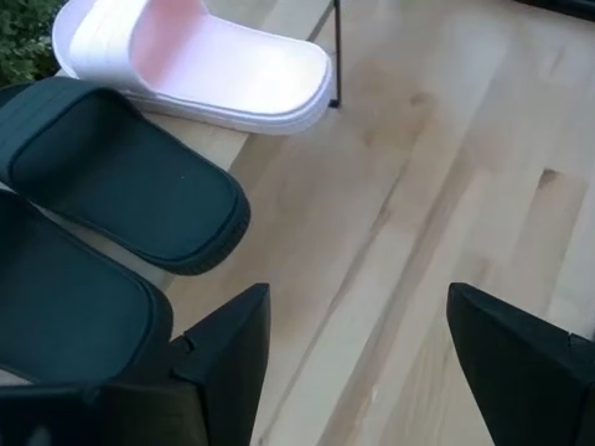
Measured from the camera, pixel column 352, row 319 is 0.387 m away.
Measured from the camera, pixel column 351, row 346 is 0.377 m away.
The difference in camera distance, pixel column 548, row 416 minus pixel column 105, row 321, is -0.160 m.
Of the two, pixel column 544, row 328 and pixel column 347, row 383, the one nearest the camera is pixel column 544, row 328.
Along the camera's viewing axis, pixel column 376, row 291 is 0.396 m out.
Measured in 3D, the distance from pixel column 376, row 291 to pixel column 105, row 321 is 0.252 m.
